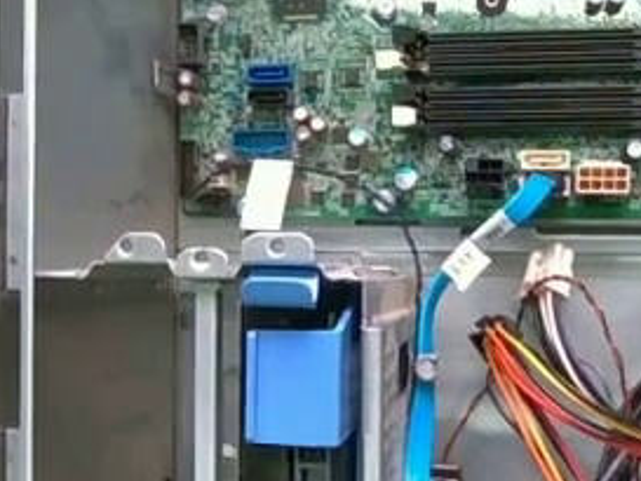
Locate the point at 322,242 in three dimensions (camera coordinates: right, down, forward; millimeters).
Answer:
(1, 1, 359)

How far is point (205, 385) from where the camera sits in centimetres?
21.8

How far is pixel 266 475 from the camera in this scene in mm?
216

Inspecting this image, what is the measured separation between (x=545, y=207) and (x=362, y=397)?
0.477 ft

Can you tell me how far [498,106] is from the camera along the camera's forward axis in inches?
13.25

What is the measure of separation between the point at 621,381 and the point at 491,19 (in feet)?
0.463

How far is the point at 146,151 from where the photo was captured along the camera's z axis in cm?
34.4

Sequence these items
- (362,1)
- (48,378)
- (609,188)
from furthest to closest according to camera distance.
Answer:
(362,1) > (609,188) > (48,378)

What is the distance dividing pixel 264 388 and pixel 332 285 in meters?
0.028

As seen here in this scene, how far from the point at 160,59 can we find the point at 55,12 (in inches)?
2.96

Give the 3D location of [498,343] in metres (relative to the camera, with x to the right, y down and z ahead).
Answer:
(0.058, 0.034, 0.299)

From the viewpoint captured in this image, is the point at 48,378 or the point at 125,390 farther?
the point at 125,390

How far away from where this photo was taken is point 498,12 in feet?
1.119

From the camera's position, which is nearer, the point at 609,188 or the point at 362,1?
the point at 609,188

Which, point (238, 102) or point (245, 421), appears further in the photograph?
point (238, 102)

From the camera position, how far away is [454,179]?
1.127 feet

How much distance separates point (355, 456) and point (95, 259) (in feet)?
0.412

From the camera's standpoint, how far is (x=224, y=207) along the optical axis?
14.19 inches

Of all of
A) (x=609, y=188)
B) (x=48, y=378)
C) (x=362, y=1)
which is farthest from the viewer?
(x=362, y=1)

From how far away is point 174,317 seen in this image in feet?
1.230

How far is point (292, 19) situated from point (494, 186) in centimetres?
10.0

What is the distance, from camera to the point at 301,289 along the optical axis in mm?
206

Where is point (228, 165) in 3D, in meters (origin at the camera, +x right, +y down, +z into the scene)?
(-0.035, -0.029, 0.358)
